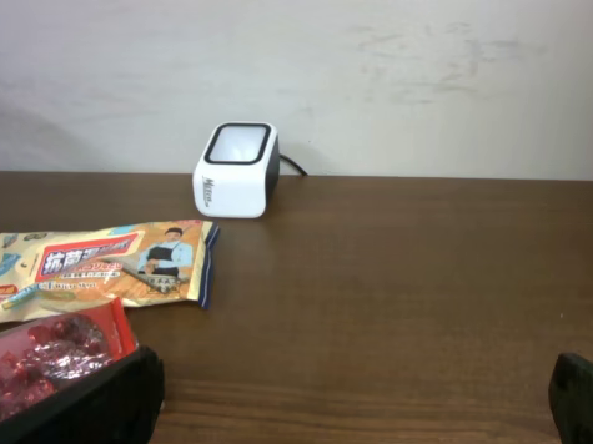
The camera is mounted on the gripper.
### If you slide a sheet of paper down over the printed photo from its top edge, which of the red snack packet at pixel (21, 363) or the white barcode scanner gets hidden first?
the white barcode scanner

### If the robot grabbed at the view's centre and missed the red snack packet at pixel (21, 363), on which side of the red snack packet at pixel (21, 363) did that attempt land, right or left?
right

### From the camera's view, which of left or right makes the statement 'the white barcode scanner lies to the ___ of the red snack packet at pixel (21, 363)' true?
right

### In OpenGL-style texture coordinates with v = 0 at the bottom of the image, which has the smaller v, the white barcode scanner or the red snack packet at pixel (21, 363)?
the red snack packet

